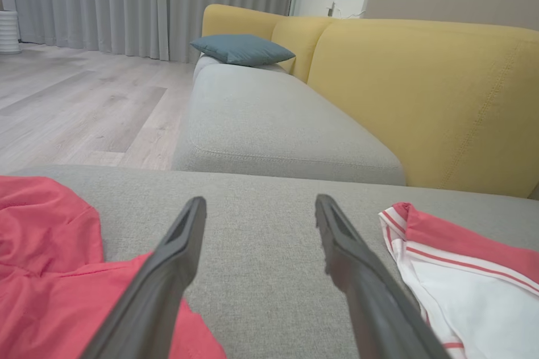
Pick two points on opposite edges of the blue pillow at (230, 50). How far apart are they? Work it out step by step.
Real size ≈ 54.6 cm
Edge pixels: (198, 50), (288, 50)
Apparent size = 288 - 198 = 90 px
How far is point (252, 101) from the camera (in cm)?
82.4
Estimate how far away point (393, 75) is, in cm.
82.4
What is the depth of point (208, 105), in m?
0.780
